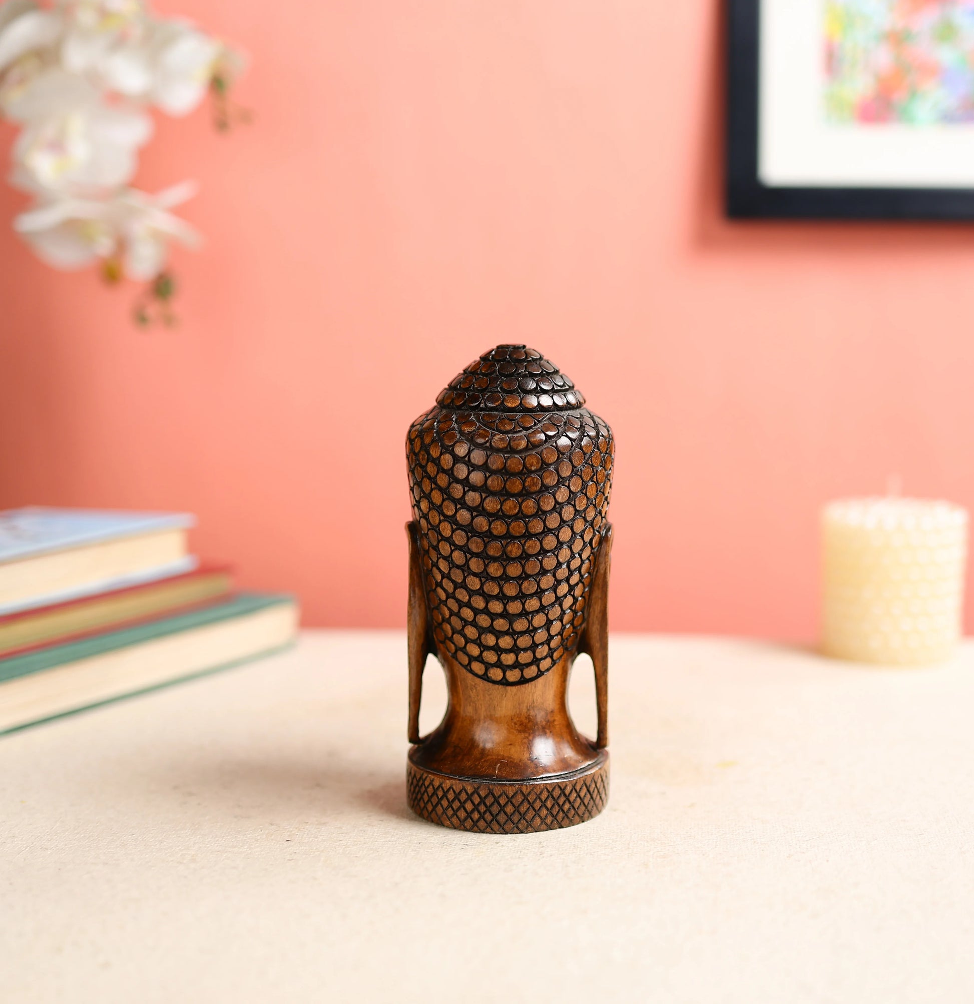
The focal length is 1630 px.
(1) Estimate depth: the wooden buddha head sculpture.
a: 385 mm
b: 602 mm
Solution: b
(2) For my lab report, what is the width of the wooden buddha head sculpture?
a: 36 mm
b: 72 mm
c: 51 mm
Solution: b
(3) Please give distance of the wooden buddha head sculpture at x=507, y=594 from the white pillar candle at x=893, y=579.
a: 92 mm
b: 290 mm
c: 52 mm
d: 163 mm
Solution: b
